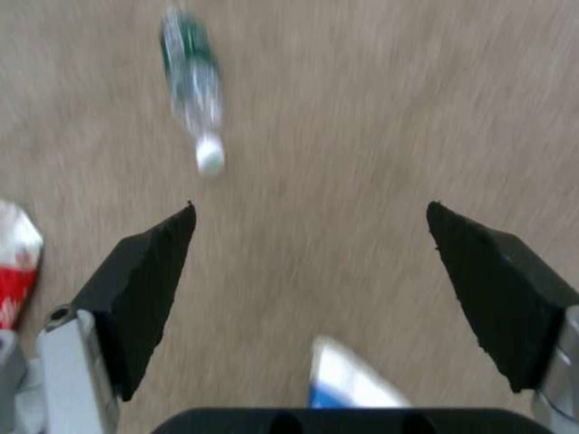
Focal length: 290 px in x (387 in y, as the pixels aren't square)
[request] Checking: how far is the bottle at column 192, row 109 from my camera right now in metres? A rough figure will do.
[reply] Roughly 0.32 m from the viewpoint.
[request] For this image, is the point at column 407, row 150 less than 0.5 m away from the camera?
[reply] yes
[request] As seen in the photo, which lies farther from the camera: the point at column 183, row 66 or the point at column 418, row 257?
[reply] Farther: the point at column 183, row 66
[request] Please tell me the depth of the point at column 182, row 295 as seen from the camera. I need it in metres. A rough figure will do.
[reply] About 0.30 m.
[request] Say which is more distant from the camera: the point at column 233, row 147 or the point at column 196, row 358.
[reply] The more distant is the point at column 233, row 147.
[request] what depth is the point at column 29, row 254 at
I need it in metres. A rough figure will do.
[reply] Roughly 0.38 m.
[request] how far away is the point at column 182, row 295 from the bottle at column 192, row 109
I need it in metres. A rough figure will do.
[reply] approx 0.15 m
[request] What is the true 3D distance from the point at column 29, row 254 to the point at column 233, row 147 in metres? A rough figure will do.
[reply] Estimated: 0.29 m.
